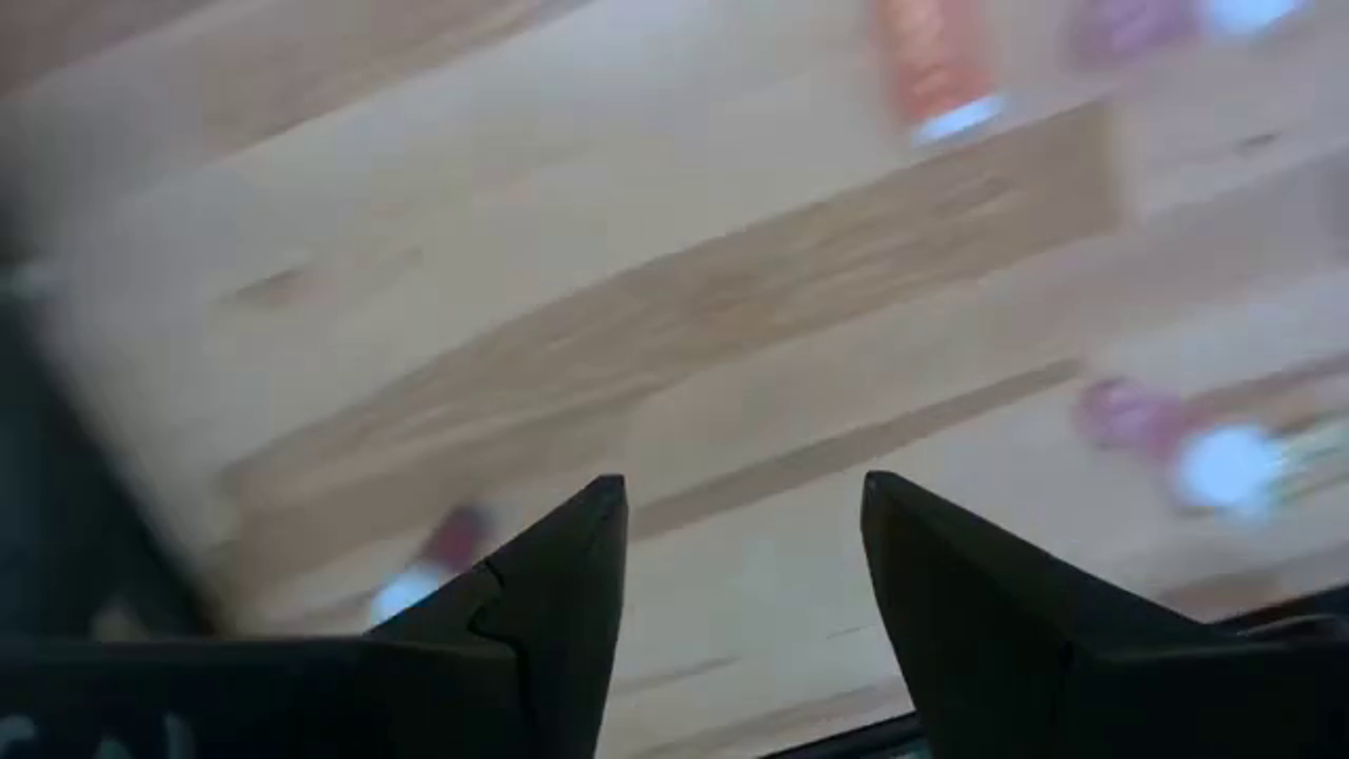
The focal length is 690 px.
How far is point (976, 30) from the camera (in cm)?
23.2
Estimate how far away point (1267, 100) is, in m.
0.24
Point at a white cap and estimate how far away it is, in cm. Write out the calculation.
Location: (1229, 471)
Endpoints: (1177, 456), (1283, 477)
Apparent size = √((1283 − 1177)² + (477 − 456)²) = 108 px
Real size ≈ 4.6 cm
Distance = focal length × real size ÷ apparent size = 690 × 4.6 ÷ 108 = 29.4 cm
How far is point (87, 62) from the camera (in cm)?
23.6
